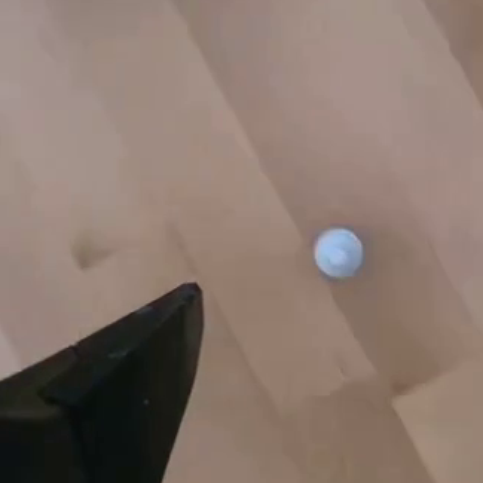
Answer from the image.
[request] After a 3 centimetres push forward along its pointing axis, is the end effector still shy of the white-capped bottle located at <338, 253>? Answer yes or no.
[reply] Yes
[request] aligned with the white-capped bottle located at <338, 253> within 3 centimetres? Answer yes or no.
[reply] Yes
